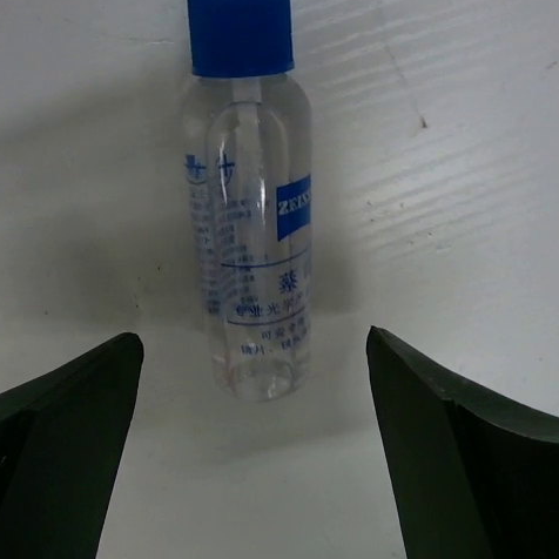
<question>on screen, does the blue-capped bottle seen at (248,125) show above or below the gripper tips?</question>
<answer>above</answer>
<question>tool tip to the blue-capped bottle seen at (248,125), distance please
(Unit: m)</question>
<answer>0.069</answer>
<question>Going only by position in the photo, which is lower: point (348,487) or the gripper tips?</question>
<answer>point (348,487)</answer>
